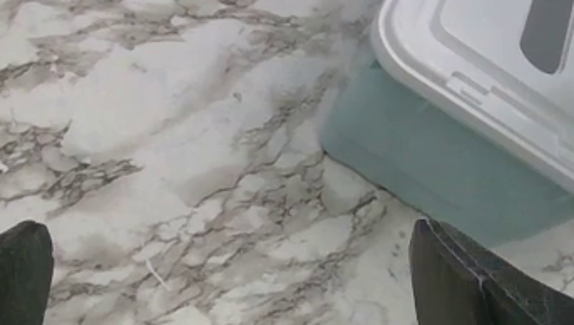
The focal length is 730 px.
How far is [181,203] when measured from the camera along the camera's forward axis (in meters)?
0.500

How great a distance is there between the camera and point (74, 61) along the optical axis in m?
0.516

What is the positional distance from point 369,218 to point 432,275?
428 mm

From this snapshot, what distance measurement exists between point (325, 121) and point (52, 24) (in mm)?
215

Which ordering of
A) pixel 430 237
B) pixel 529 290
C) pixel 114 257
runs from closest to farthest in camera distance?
pixel 529 290, pixel 430 237, pixel 114 257

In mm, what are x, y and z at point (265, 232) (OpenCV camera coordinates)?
(-16, 49, 517)

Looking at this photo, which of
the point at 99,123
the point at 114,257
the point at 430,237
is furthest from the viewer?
the point at 99,123

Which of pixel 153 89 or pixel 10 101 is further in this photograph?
pixel 153 89

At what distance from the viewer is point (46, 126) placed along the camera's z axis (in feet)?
1.588

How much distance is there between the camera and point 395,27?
1.457 feet

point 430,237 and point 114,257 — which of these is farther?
point 114,257

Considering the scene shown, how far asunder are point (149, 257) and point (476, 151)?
0.226 metres

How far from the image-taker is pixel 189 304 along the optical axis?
471 mm

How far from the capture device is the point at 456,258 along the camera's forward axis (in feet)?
0.394

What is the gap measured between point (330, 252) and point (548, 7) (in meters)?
0.231

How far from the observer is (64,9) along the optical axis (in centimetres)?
53.3

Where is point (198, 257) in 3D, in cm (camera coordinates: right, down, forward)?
(-6.0, 6.3, 48.8)

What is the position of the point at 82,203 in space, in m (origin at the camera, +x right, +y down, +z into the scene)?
(-0.133, 0.027, 0.469)

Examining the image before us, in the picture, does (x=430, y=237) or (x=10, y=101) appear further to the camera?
(x=10, y=101)

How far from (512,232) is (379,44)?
0.651ft

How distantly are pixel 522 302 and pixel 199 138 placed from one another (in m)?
0.443

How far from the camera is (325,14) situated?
0.641 m

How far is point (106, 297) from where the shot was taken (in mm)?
450
